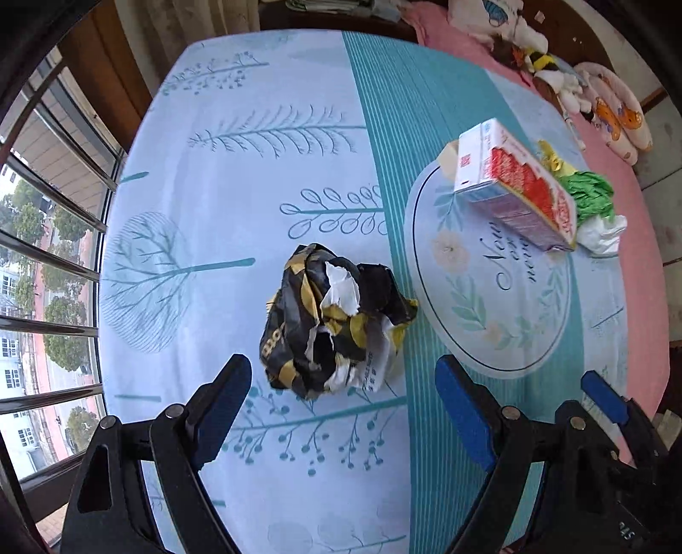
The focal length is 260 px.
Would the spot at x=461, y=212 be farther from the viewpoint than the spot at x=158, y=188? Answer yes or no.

Yes.

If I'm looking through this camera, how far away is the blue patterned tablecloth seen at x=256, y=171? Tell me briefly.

16.8 cm from the camera.

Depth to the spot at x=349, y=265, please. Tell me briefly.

Around 11.1 cm.

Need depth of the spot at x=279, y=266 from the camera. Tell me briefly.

About 15.8 cm from the camera.

